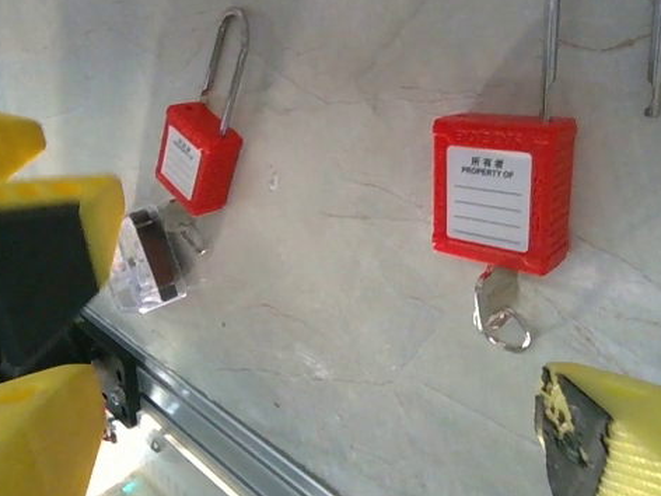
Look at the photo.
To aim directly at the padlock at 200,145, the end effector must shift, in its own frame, down.
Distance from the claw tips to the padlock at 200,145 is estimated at 188 mm.
